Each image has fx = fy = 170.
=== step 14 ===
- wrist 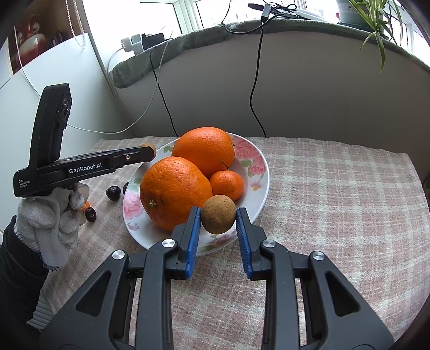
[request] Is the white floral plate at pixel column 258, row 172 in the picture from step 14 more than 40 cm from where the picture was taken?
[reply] no
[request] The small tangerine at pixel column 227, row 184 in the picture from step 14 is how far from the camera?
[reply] Roughly 16.0 cm.
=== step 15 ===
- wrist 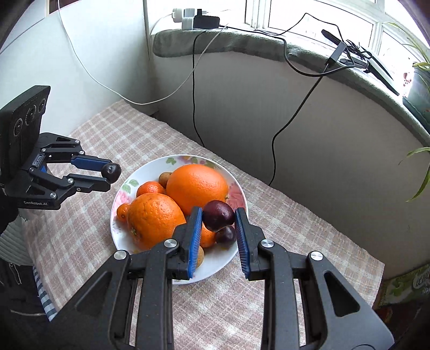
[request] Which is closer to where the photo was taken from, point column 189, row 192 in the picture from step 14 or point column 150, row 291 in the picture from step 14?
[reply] That's point column 150, row 291 in the picture from step 14.
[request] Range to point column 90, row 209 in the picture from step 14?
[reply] Its depth is about 21.3 cm.
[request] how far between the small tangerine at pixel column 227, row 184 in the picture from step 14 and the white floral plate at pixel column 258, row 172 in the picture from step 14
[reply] Estimated: 3.9 cm.
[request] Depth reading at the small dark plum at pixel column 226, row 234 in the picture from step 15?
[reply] I'd estimate 16.2 cm.
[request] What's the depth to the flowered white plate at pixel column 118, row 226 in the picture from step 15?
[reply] 17.7 cm or so.
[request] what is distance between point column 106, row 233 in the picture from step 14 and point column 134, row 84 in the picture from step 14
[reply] ~42.4 cm
